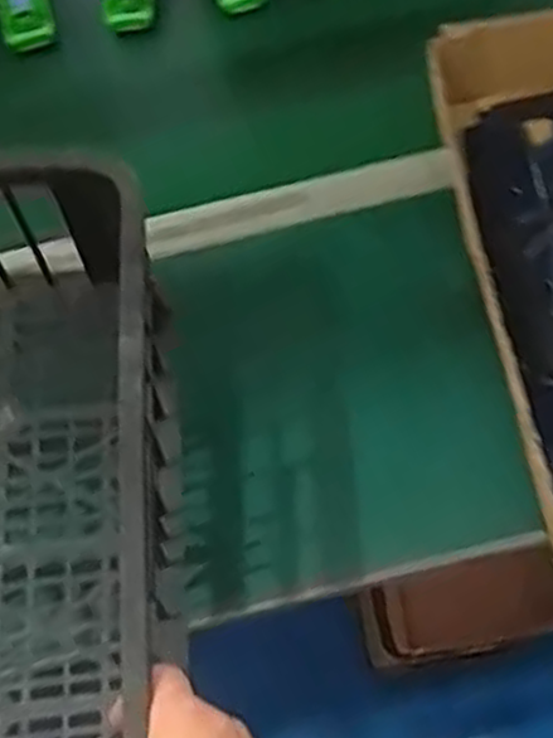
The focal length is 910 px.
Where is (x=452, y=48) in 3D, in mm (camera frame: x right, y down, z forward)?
(143, -259, 720)

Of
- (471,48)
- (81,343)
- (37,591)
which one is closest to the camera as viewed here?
(37,591)

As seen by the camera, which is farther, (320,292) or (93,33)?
(93,33)

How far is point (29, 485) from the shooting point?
23.85 inches

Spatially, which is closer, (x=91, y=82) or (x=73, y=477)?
(x=73, y=477)

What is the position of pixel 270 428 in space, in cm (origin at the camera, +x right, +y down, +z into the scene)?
(-0.3, 4.4, 67.5)

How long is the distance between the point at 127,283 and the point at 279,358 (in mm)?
193

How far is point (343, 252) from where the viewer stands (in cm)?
73.1

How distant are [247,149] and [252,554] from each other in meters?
0.372

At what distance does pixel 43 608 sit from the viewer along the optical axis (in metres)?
0.570

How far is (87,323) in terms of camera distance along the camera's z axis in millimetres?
661

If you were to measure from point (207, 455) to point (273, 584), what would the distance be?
4.27 inches

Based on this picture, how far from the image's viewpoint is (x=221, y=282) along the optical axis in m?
0.735

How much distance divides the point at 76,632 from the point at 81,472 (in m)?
0.101

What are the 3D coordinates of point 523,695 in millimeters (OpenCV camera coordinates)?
(336, 446, 1205)

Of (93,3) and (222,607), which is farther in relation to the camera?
(93,3)

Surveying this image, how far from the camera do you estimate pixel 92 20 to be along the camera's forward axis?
90.3cm

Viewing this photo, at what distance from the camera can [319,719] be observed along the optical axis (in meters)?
1.196

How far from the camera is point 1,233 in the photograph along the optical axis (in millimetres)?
812

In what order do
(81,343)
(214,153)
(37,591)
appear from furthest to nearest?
(214,153), (81,343), (37,591)

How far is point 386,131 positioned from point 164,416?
0.328 metres

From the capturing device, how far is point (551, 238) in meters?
0.675

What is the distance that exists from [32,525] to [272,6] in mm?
553
